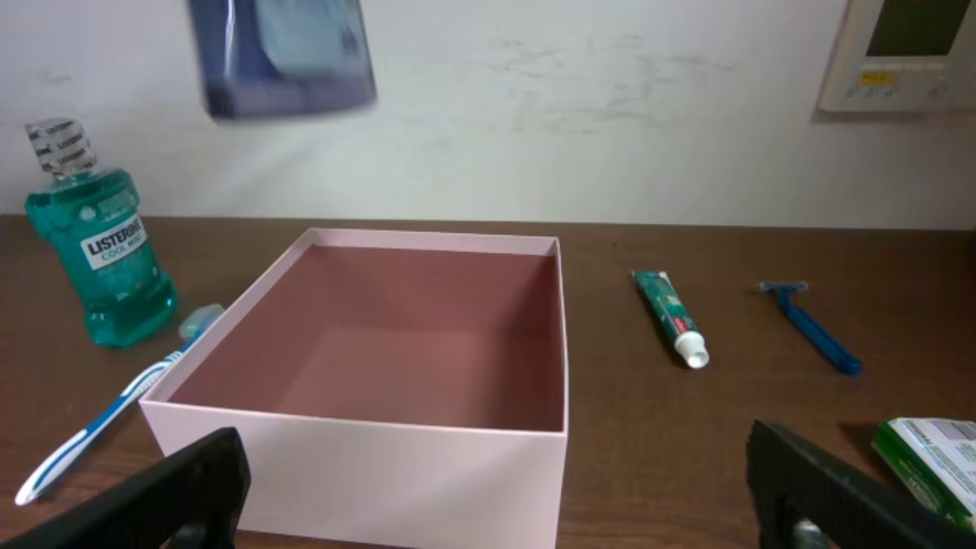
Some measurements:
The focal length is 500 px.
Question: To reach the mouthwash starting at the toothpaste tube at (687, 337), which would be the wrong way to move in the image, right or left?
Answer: right

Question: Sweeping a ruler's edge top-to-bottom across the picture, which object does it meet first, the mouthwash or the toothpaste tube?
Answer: the mouthwash

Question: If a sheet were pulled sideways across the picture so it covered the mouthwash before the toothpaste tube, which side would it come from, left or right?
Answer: left

